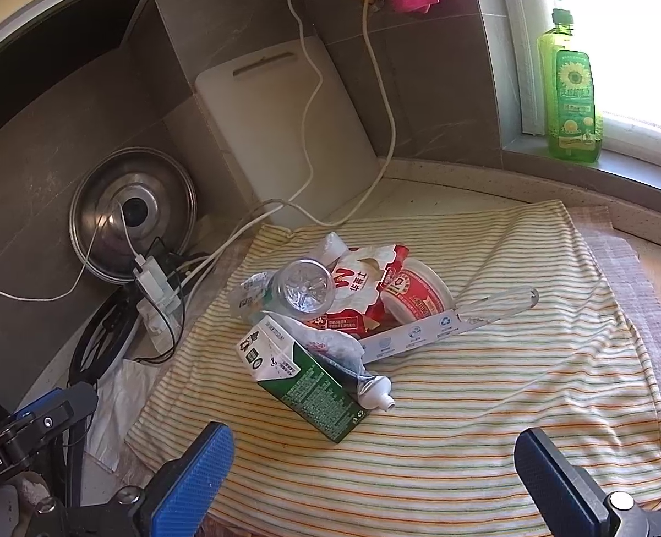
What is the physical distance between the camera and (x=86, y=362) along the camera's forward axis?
51.9 cm

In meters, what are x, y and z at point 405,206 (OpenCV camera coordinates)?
(0.134, -0.116, 0.604)

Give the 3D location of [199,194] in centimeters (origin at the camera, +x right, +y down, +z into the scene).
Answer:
(-32.0, -18.8, 77.0)

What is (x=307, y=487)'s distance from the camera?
0.793ft

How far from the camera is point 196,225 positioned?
785 mm

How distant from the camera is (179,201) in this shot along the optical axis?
722 millimetres

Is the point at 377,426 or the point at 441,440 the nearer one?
the point at 441,440

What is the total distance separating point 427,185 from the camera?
0.65m

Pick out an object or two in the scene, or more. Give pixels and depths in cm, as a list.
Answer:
- round red cup [418,291]: 31.4 cm
- toothpaste tube [369,379]: 25.5 cm
- flat toothbrush pack [446,324]: 28.8 cm
- empty plastic bottle [302,285]: 28.5 cm
- red snack bag [369,285]: 38.8 cm
- striped cloth [479,440]: 21.7 cm

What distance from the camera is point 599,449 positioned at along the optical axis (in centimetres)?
16.6

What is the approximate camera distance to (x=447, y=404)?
25.6 centimetres

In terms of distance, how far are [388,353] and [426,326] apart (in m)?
0.04

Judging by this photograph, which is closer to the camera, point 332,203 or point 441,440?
point 441,440

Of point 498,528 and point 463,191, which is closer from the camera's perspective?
point 498,528

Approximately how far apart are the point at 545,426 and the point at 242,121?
602 millimetres

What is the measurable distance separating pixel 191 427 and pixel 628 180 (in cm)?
68.4

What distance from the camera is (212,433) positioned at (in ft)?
0.32

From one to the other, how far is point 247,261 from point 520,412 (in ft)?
1.61
